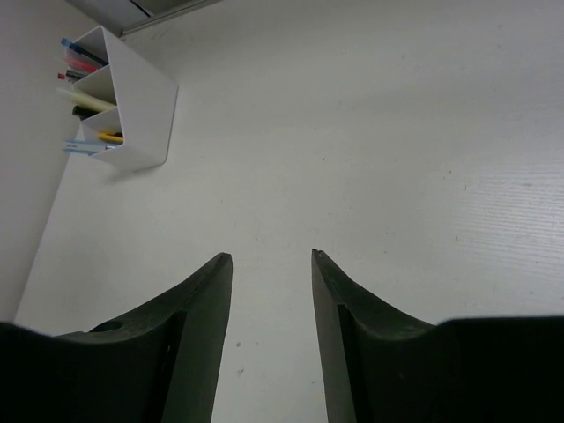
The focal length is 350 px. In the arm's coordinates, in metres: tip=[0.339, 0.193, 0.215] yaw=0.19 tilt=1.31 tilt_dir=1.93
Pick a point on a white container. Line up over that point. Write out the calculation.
White container: pixel (144, 94)
Spot straight below the gripper: (394, 306)
Gap right in the image ≈ -0.292 m
Gap up in the image ≈ 0.305 m
Image right, in the arm's axes = (cos(yaw), sin(yaw)) = (cos(0.19), sin(0.19)) = (0.982, 0.189)
Image up, in the arm's axes = (-sin(yaw), cos(yaw)) = (-0.189, 0.982)
Move = gap right × image right + gap up × image up = -0.292 × (0.982, 0.189) + 0.305 × (-0.189, 0.982) = (-0.344, 0.244) m
New position = tip + move = (0.339, 0.193) + (-0.344, 0.244) = (-0.005, 0.437) m
Length of the move = √((-0.344)² + 0.244²) = 0.422 m
Lined up before the move (within 0.02 m)? 0.422 ≥ 0.02, so no
